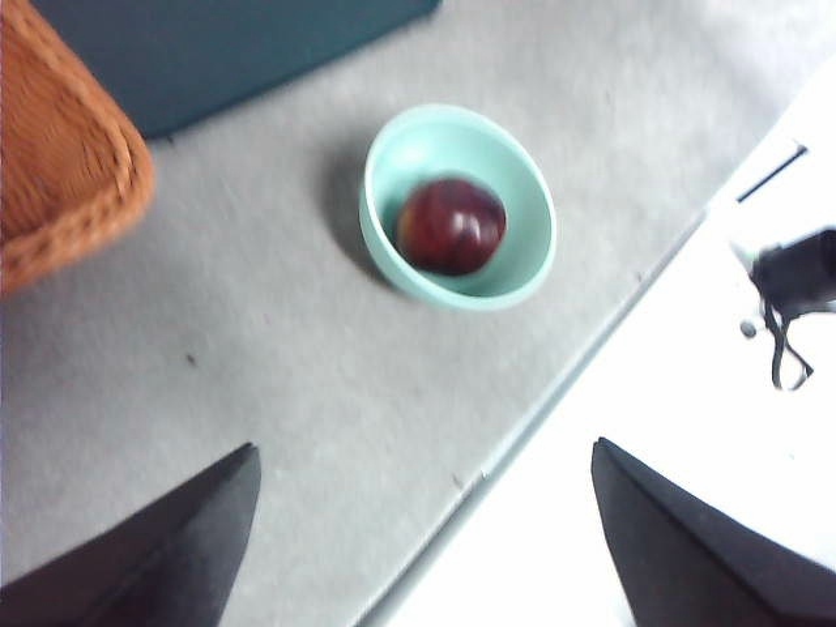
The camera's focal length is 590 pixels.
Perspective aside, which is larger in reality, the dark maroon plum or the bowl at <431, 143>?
the bowl
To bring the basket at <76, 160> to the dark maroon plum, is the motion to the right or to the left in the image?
right
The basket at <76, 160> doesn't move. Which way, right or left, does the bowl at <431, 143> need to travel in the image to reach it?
left
